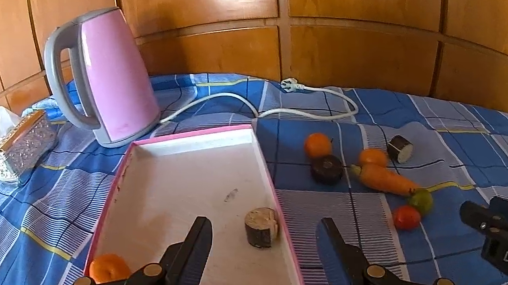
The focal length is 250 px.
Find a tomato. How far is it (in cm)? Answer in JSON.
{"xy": [407, 217], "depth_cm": 22.0}
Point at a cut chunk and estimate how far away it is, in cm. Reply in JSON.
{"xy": [262, 227], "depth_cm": 21.0}
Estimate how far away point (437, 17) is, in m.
0.395
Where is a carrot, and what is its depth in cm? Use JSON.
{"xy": [384, 180], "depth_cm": 26.7}
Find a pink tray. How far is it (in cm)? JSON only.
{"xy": [297, 275], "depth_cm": 17.0}
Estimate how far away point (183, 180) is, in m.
0.304
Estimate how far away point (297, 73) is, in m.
0.527
